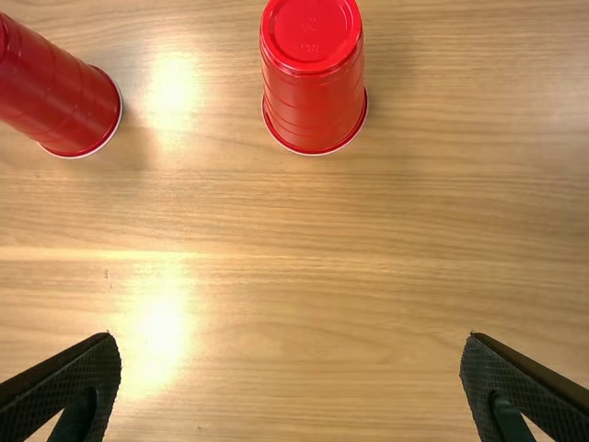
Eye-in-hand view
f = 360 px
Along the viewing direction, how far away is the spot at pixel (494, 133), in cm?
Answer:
31.4
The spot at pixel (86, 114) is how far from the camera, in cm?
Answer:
31.1
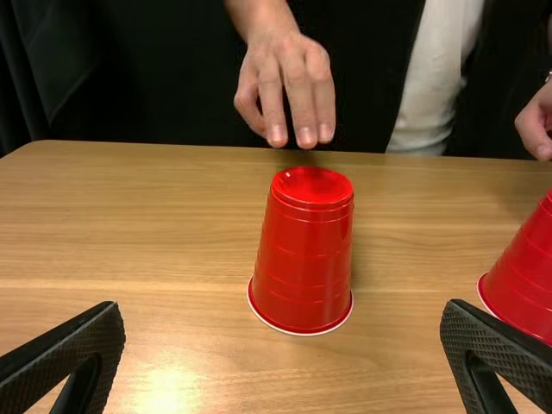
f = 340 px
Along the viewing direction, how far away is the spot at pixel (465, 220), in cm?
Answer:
43.9
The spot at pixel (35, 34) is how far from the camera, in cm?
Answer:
56.6
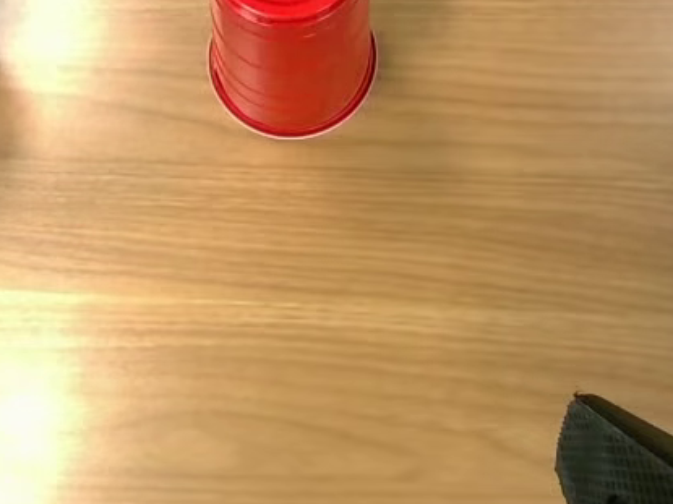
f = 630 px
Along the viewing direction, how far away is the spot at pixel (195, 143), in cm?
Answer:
34.8
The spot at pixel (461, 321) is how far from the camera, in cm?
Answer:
34.9
